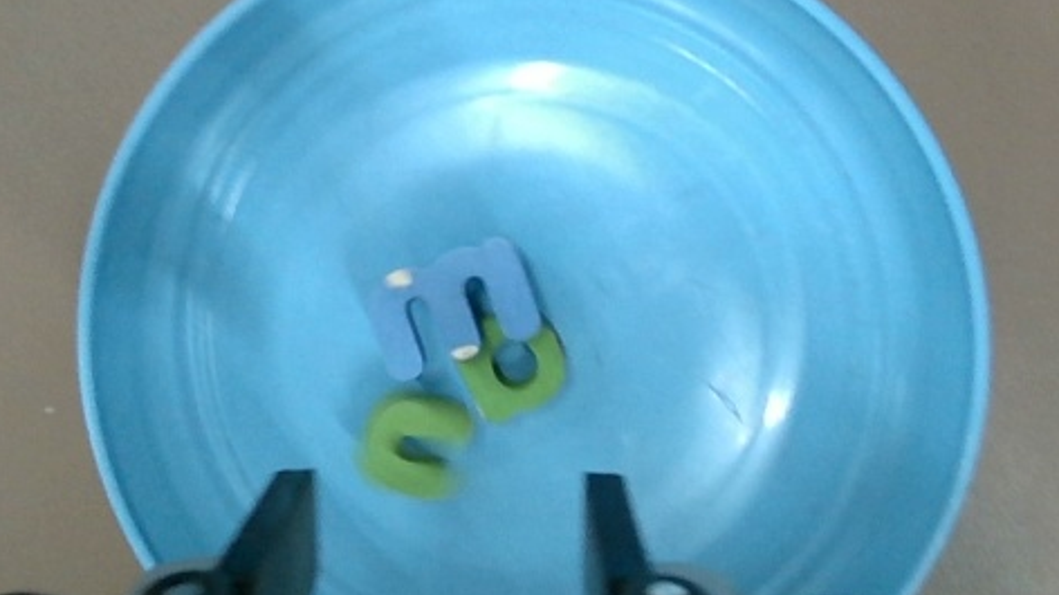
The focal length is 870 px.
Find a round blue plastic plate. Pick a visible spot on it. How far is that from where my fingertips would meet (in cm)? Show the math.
Where the fingertips would meet: pixel (446, 549), depth ≈ 16.4 cm
Round blue plastic plate: pixel (579, 81), depth ≈ 19.9 cm
Ahead = object depth - fingertip depth = 19.9 - 16.4 = 3.5 cm
Right of the fingertips ≈ 2.8 cm
Down from the fingertips ≈ -9.4 cm
Straight-line distance = sqrt(ahead^2 + right^2 + down^2) = sqrt(3.5^2 + 2.8^2 + (-9.4)^2) = 10.4 cm
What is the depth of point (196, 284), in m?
0.207
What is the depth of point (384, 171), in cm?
20.5
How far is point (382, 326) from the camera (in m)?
0.208
